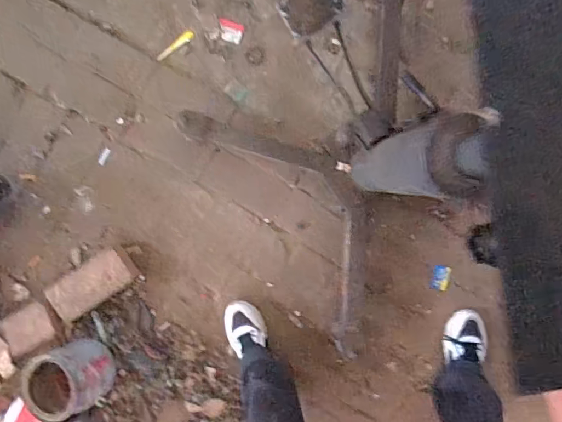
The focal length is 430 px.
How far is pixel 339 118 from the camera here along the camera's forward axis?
3.657 ft

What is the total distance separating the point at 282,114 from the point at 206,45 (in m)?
0.275

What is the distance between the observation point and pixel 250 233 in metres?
1.172

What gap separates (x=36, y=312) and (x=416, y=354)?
105.6 centimetres

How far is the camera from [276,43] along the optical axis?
3.728 feet

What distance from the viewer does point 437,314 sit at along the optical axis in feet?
3.823

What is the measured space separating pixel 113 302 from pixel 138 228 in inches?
8.25

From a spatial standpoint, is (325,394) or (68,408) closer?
(68,408)

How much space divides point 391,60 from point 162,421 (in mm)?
1142

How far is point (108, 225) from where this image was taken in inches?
46.25

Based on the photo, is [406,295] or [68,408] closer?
[68,408]

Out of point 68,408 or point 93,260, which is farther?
point 93,260

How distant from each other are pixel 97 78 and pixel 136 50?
129 mm

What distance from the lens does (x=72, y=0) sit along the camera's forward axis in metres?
1.139

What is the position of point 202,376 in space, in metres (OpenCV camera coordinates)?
(-0.214, 0.453, 1.174)

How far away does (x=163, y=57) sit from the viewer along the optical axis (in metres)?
1.145

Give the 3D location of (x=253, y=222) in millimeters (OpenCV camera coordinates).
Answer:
(-76, 32, 1170)

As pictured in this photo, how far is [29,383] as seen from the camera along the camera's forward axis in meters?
1.062

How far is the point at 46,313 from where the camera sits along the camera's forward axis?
1.198 metres

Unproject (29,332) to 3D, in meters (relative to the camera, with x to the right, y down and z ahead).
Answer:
(-0.691, 0.333, 1.173)

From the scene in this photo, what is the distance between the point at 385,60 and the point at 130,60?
0.673 m
